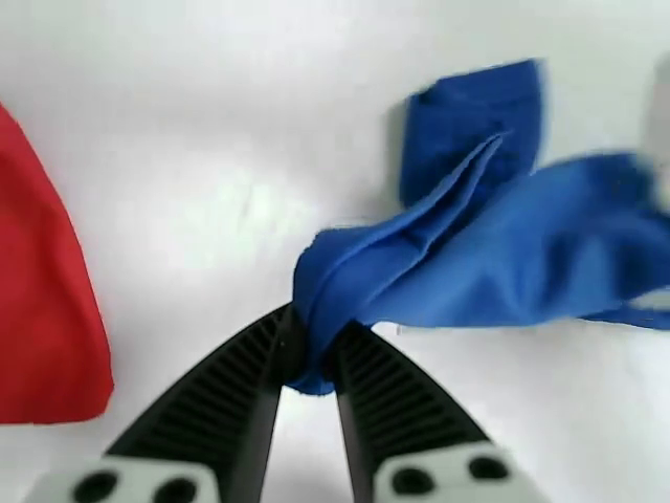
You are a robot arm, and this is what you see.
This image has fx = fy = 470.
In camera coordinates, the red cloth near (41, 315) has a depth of 25.5cm.
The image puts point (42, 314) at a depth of 25.5cm.
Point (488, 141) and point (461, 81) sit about 4.1cm from each other.
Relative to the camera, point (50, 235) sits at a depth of 24.7cm.
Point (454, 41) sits 24.7cm from the camera.
